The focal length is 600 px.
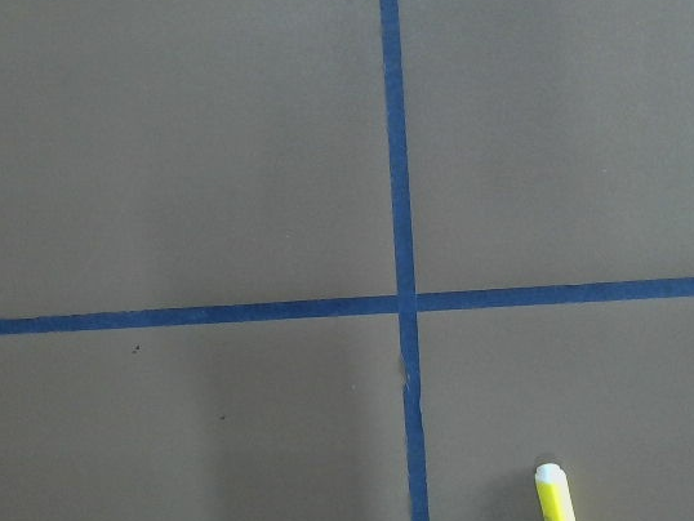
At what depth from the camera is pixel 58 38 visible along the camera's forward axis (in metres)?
0.355

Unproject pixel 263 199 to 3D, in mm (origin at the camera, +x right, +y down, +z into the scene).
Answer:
(-47, -35, 340)

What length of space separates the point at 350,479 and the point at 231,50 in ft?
0.827

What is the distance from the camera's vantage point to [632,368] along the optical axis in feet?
1.037

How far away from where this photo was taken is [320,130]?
33.6 centimetres

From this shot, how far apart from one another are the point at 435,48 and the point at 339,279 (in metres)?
0.138

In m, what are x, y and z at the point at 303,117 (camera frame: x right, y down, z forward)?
(-0.024, -0.080, 0.337)

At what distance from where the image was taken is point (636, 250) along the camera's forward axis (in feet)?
1.037

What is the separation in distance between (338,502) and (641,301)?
0.652 feet

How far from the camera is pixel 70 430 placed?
354mm

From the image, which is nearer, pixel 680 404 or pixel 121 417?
pixel 680 404

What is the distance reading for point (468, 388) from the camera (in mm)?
326

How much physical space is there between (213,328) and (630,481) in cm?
24.3

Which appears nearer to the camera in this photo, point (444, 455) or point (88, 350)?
point (444, 455)

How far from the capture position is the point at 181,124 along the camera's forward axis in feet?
1.135

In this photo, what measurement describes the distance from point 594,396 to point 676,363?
46 mm

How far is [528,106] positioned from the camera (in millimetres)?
323

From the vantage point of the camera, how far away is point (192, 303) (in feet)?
1.132

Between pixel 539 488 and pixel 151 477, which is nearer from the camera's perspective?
pixel 539 488

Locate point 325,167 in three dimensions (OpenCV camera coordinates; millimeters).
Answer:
(-12, -53, 336)

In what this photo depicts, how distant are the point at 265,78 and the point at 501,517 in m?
0.278
